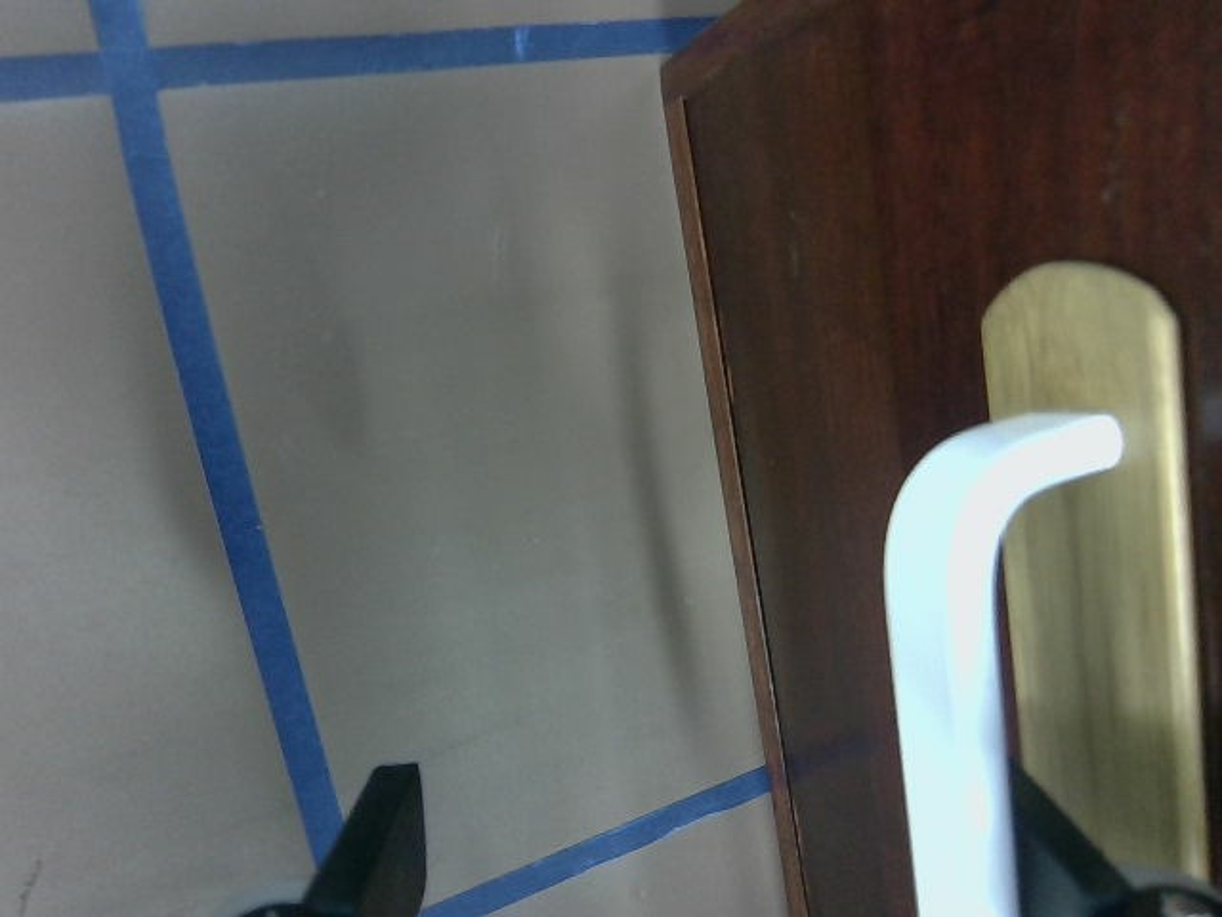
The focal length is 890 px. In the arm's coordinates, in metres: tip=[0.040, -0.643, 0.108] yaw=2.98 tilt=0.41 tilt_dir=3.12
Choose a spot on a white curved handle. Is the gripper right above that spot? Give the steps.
White curved handle: at (955, 650)
Spot straight below the gripper: (513, 638)
Error right in the picture ≈ 0.023 m
Error up in the picture ≈ 0.031 m
Picture right, in the arm's axes = (cos(yaw), sin(yaw)) = (cos(2.98), sin(2.98)) = (-0.987, 0.161)
Picture up, in the arm's axes = (-sin(yaw), cos(yaw)) = (-0.161, -0.987)
Move = error right × picture right + error up × picture up = 0.023 × (-0.987, 0.161) + 0.031 × (-0.161, -0.987) = (-0.028, -0.027) m
New position = tip + move = (0.040, -0.643) + (-0.028, -0.027) = (0.012, -0.670) m
Length of the move = √((-0.028)² + (-0.027)²) = 0.039 m
Lined up (within 0.02 m)? 0.039 ≥ 0.02, so no
